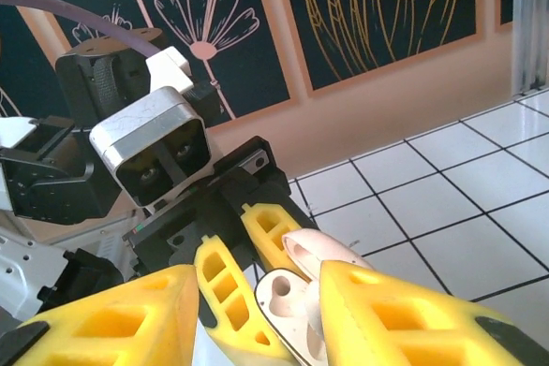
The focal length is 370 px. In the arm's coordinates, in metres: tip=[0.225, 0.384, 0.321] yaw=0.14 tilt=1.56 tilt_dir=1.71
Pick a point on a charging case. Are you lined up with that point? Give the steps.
Charging case: pixel (288, 300)
Spot straight below the gripper: below the image
Gap right in the image ≈ -0.001 m
Gap up in the image ≈ 0.036 m
Image right, in the arm's axes = (cos(yaw), sin(yaw)) = (cos(0.14), sin(0.14)) = (0.990, 0.140)
Image up, in the arm's axes = (-sin(yaw), cos(yaw)) = (-0.140, 0.990)
Move = gap right · image right + gap up · image up = -0.001 · (0.990, 0.140) + 0.036 · (-0.140, 0.990) = (-0.006, 0.035) m
Goal = tip + move = (0.225, 0.384) + (-0.006, 0.035) = (0.219, 0.419) m
Length of the move = √((-0.006)² + 0.035²) = 0.036 m
Lined up (within 0.02 m)? 0.036 ≥ 0.02, so no
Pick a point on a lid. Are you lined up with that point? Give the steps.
Lid: pixel (308, 246)
Spot straight below the gripper: below the image
Gap right in the image ≈ 0.012 m
Gap up in the image ≈ 0.043 m
Image right, in the arm's axes = (cos(yaw), sin(yaw)) = (cos(0.14), sin(0.14)) = (0.990, 0.140)
Image up, in the arm's axes = (-sin(yaw), cos(yaw)) = (-0.140, 0.990)
Move = gap right · image right + gap up · image up = 0.012 · (0.990, 0.140) + 0.043 · (-0.140, 0.990) = (0.006, 0.044) m
Goal = tip + move = (0.225, 0.384) + (0.006, 0.044) = (0.231, 0.428) m
Length of the move = √(0.006² + 0.044²) = 0.044 m
Lined up (within 0.02 m)? 0.044 ≥ 0.02, so no
